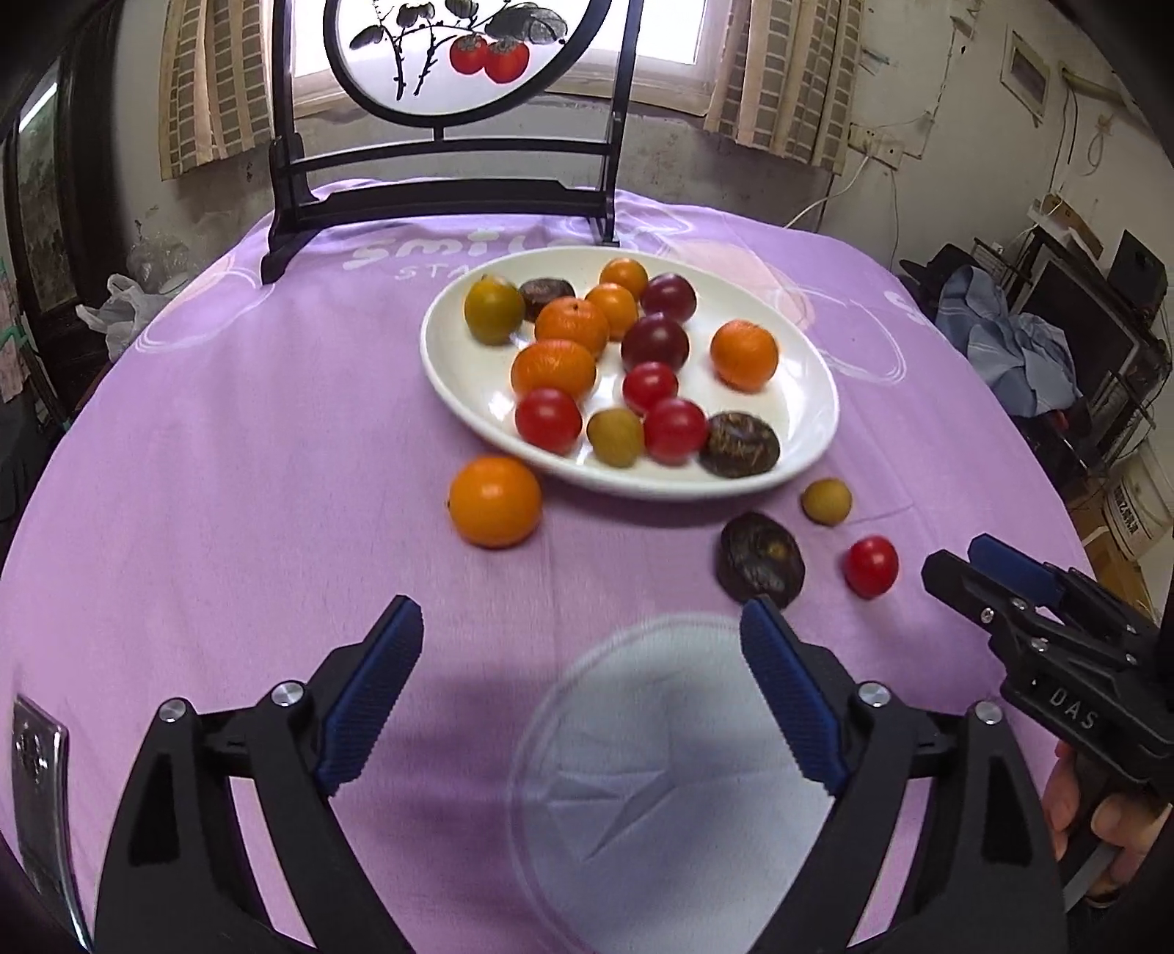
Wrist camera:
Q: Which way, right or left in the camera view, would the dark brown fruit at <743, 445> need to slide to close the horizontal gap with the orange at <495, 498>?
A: left
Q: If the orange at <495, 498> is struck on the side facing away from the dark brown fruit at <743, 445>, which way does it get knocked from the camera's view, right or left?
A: right
